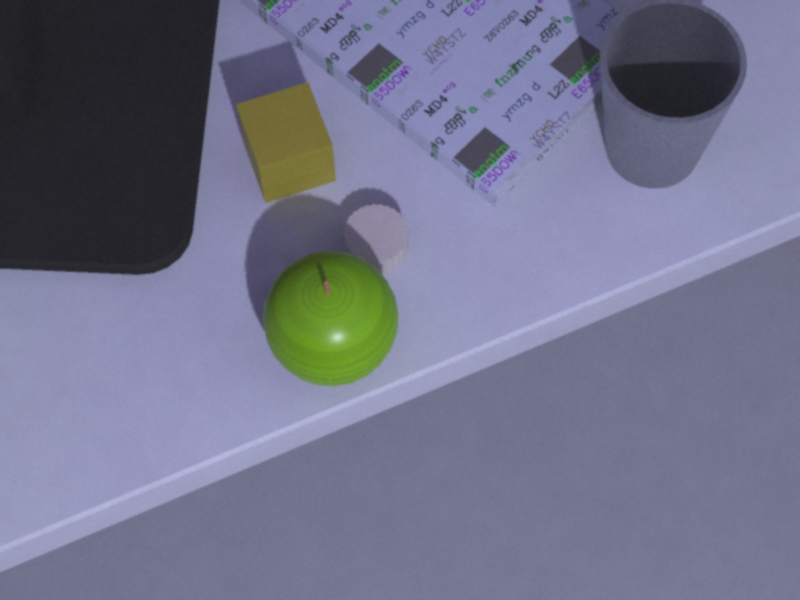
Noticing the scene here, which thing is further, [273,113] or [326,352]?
[273,113]

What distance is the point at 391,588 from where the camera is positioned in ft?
4.940

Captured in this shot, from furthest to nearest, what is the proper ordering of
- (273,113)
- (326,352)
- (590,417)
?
(590,417) → (273,113) → (326,352)

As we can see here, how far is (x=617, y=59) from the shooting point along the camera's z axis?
87.5 cm

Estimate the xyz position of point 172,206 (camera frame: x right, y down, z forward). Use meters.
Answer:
(-0.115, -0.047, 0.900)

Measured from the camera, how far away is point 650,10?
85.9 cm

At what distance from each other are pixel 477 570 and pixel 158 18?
70.8 cm

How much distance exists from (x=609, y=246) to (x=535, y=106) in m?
0.083

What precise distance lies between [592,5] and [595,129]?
0.069 metres

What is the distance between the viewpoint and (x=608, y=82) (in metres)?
0.839

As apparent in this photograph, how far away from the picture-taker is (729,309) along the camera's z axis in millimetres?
1608

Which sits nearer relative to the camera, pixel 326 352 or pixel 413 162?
pixel 326 352

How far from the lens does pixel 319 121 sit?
886 millimetres

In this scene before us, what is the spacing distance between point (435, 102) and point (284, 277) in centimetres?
14.2

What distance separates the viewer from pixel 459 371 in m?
0.891

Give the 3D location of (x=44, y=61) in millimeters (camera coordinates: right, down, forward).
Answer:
(-188, -126, 936)

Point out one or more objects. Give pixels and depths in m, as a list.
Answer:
- cube (286, 142): 0.882 m
- cup (670, 81): 0.906 m

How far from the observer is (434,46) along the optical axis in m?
0.932
